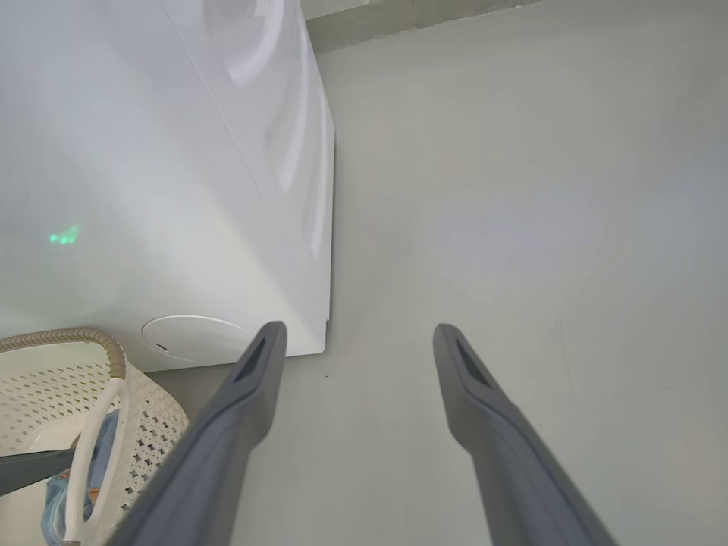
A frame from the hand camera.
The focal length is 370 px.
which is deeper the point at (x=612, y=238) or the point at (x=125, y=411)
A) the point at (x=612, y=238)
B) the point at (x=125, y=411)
A) the point at (x=612, y=238)
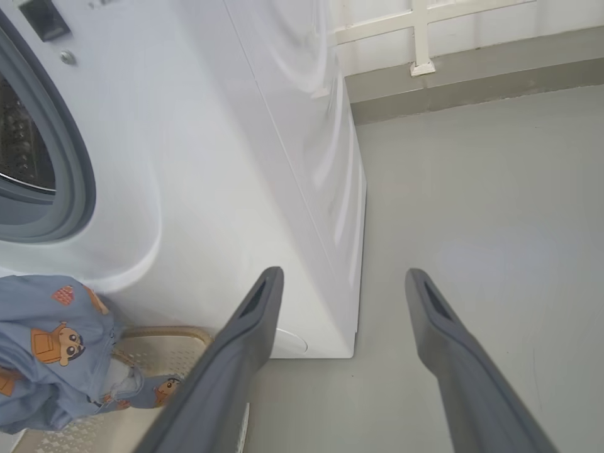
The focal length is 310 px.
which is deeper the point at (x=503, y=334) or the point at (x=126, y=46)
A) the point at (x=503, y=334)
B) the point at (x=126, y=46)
A) the point at (x=503, y=334)
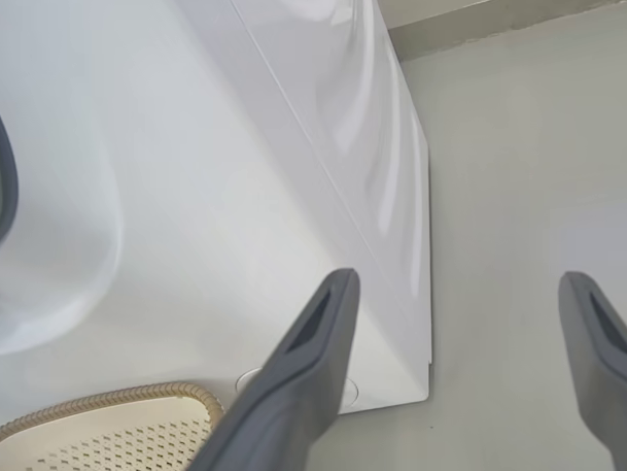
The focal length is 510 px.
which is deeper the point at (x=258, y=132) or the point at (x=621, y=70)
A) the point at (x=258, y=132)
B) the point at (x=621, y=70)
B) the point at (x=621, y=70)
